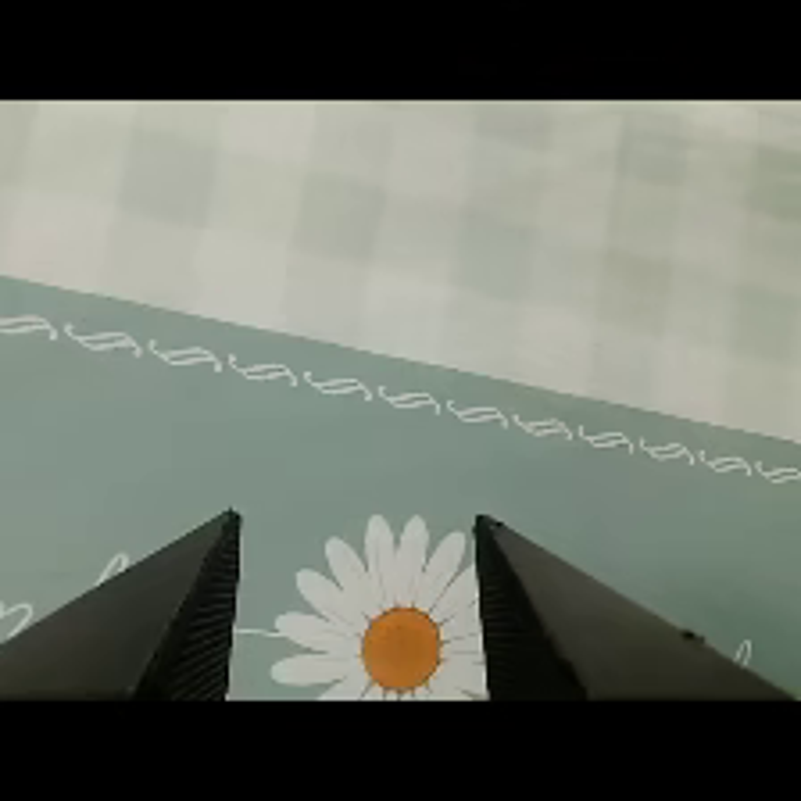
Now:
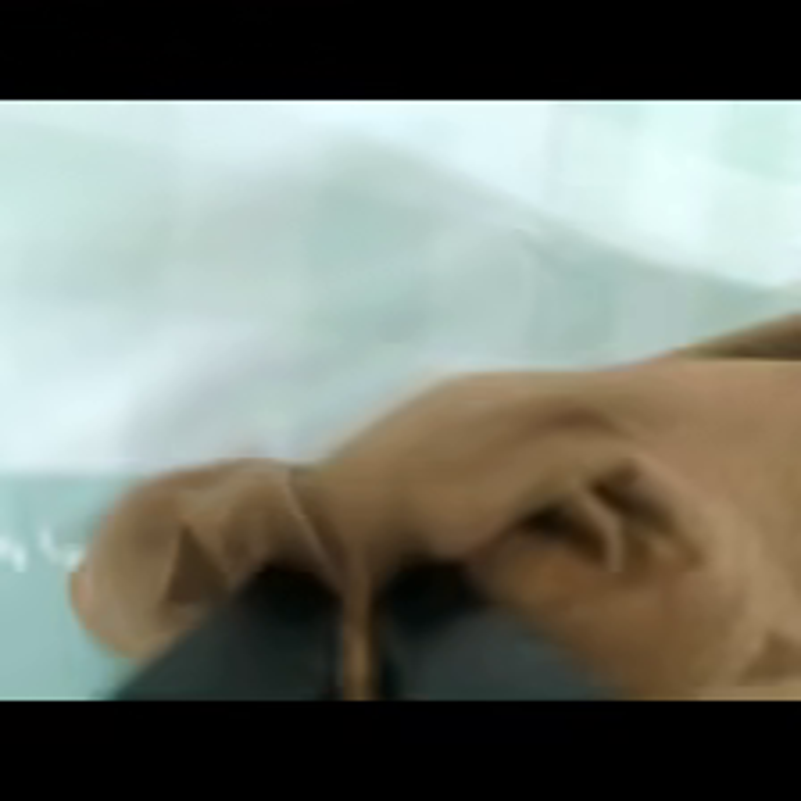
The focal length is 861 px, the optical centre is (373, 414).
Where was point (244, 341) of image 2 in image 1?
[413, 287]
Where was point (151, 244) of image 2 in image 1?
[365, 232]
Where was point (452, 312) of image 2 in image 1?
[544, 285]
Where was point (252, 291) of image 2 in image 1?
[418, 261]
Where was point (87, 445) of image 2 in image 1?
[326, 331]
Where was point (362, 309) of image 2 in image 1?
[485, 277]
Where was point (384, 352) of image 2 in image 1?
[498, 303]
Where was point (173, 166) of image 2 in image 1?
[378, 194]
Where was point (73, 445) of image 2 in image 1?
[319, 330]
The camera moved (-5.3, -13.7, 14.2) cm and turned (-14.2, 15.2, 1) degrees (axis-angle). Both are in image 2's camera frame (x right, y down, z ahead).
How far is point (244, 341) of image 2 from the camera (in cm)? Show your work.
In image 1: (413, 287)
Lens distortion: small
Corrected for the turn = (413, 287) rotated by (14.2, -15.2, -1) degrees = (170, 50)
Parallax in y = 50 - 341 = -291 px
Pixels from centre = 50 - 414 = -364 px
Depth = (focal length · move down - pixels from centre · move ahead) / parallax = (861 · (-13.7) - (-364) · 14.2) / (-291) = (-11795.7 - (-5168.8)) / (-291) = -6626.9 / (-291) = 22.8 cm
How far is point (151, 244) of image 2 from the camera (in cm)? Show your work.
In image 1: (365, 232)
Lens distortion: small
Corrected for the turn = (365, 232) rotated by (14.2, -15.2, -1) degrees = (112, -21)
Parallax in y = -21 - 244 = -265 px
Pixels from centre = -21 - 414 = -435 px
Depth = (focal length · move down - pixels from centre · move ahead) / parallax = (861 · (-13.7) - (-435) · 14.2) / (-265) = (-11795.7 - (-6177)) / (-265) = -5618.7 / (-265) = 21.2 cm
